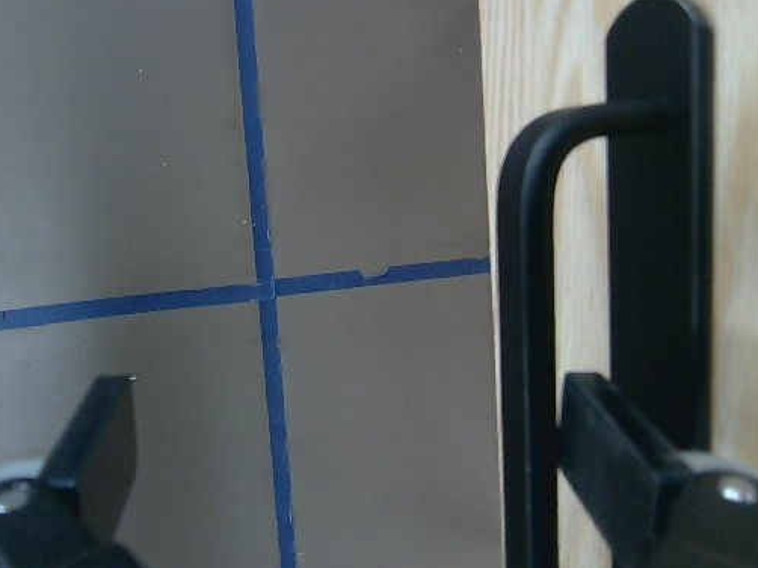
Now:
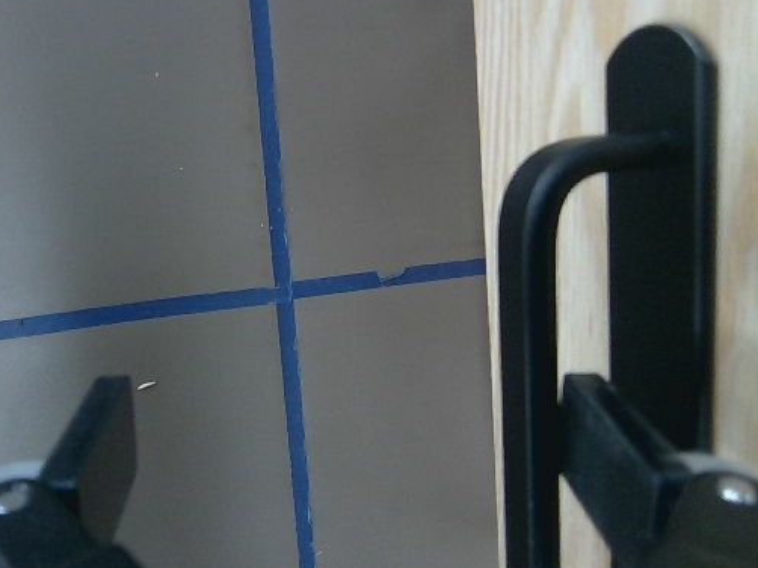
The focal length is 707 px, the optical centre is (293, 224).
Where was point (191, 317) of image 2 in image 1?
[173, 313]
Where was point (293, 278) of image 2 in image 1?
[276, 275]
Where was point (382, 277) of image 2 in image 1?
[365, 276]
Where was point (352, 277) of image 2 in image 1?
[335, 275]
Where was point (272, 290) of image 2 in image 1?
[255, 287]
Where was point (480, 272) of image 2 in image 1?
[466, 272]
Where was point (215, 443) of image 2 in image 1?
[196, 440]
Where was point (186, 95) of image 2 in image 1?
[170, 92]
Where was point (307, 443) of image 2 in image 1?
[288, 441]
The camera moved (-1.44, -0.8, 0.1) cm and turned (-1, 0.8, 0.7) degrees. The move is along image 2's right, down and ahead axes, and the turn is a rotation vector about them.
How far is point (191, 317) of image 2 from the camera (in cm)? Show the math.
Match in image 1: (173, 313)
Lens distortion: small
With the camera's turn undone = (173, 313) rotated by (1, -0.8, -0.7) degrees = (164, 302)
Shift in x = 164 - 191 = -27 px
Pixels from centre = 164 - 293 = -129 px
Depth = (focal length * move right - pixels from centre * move ahead) / shift = (707 * (-1.44) - (-129) * 0.1) / (-27) = (-1018.08 - (-12.9)) / (-27) = -1005.18 / (-27) = 37.2 cm
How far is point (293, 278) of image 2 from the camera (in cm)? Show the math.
Match in image 1: (276, 275)
Lens distortion: small
With the camera's turn undone = (276, 275) rotated by (1, -0.8, -0.7) degrees = (267, 263)
Shift in x = 267 - 293 = -26 px
Pixels from centre = 267 - 293 = -26 px
Depth = (focal length * move right - pixels from centre * move ahead) / shift = (707 * (-1.44) - (-26) * 0.1) / (-26) = (-1018.08 - (-2.6)) / (-26) = -1015.48 / (-26) = 39.1 cm
